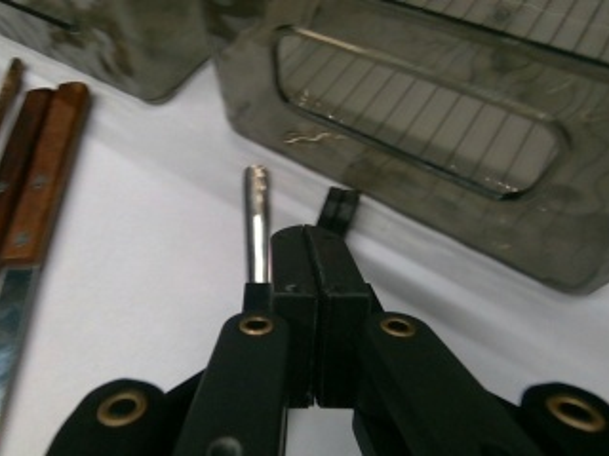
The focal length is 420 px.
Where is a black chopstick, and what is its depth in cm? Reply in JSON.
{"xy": [339, 206], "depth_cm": 15.4}
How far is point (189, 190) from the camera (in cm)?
17.3
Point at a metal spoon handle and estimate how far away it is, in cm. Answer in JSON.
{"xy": [255, 223], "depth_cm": 16.1}
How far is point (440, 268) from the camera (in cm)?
14.4
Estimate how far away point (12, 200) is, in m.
0.173
